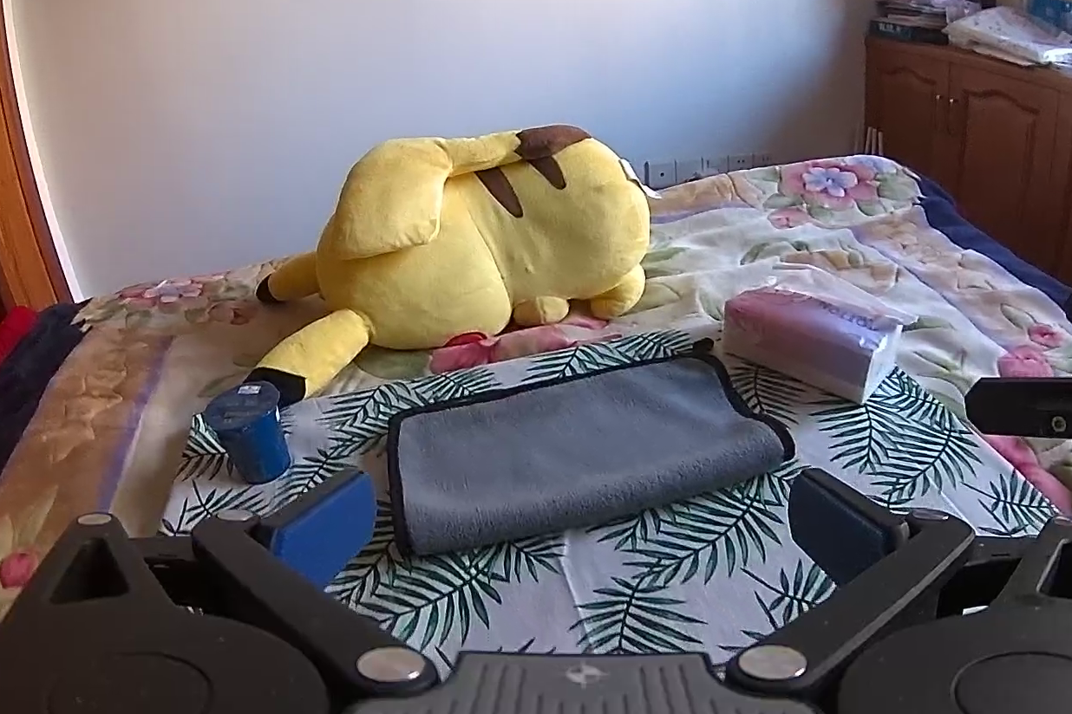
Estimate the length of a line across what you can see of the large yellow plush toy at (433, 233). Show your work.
Physical size ≈ 22.5 cm
Edge pixels: (408, 139), (460, 334)
Size in pixels = √((460 − 408)² + (334 − 139)²) = 202 px
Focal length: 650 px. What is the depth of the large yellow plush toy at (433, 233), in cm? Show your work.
Depth = focal length × physical size ÷ size in pixels = 650 × 22.5 ÷ 202 = 72.4 cm
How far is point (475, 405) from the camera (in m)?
0.56
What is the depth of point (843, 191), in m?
1.03
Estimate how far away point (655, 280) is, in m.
0.83
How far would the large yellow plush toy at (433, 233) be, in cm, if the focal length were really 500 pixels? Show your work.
Depth = focal length × physical size ÷ size in pixels = 500 × 22.5 ÷ 202 = 55.7 cm
